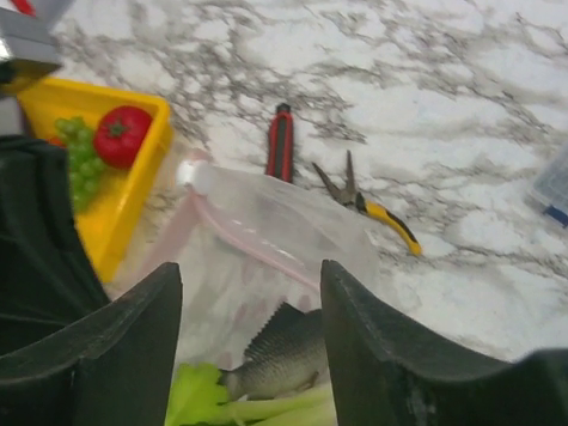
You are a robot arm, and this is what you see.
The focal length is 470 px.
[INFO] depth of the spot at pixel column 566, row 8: 59.6 cm
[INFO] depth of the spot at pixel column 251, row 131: 61.2 cm
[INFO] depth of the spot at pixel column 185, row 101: 64.6 cm
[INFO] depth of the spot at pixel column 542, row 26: 59.4 cm
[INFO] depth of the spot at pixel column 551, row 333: 47.5 cm
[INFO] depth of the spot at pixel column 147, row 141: 55.9 cm
